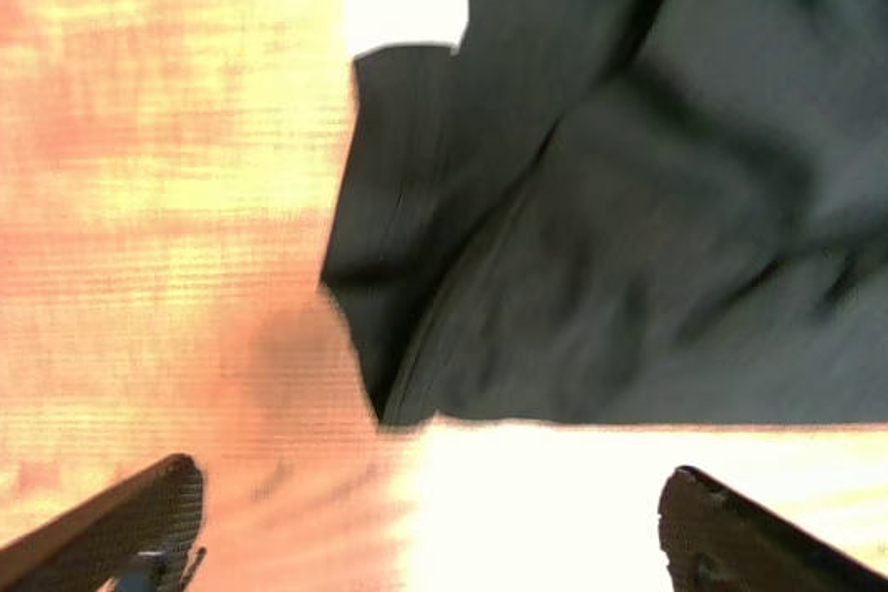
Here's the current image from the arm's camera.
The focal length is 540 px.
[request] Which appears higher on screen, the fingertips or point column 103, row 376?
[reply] point column 103, row 376
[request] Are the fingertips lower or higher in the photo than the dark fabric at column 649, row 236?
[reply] lower
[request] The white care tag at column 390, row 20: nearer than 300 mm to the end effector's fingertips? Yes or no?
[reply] yes
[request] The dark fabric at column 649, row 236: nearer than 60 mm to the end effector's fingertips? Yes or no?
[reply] no
